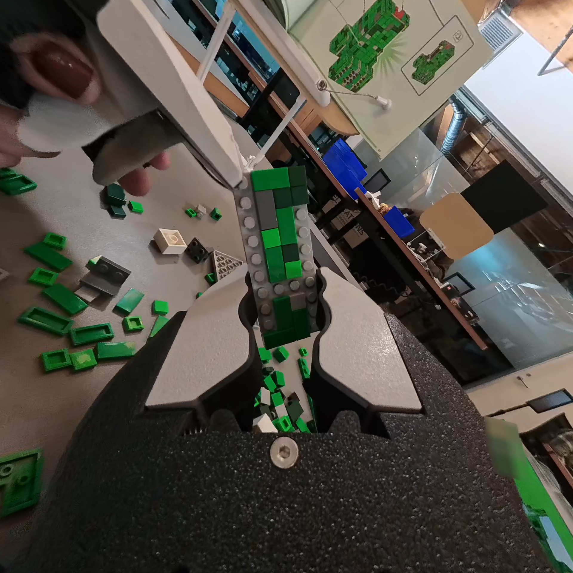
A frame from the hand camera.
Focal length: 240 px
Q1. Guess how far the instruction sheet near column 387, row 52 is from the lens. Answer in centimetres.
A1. Approx. 30.2 centimetres.

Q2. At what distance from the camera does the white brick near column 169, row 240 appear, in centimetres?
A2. Approx. 17.6 centimetres.

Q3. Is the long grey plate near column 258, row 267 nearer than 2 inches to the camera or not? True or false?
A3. False.

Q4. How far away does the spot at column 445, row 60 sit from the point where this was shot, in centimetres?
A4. Approx. 30.4 centimetres.

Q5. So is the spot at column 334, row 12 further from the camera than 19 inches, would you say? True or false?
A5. False.

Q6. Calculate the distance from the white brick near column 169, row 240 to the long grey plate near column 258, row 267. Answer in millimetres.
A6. Approx. 101 millimetres.

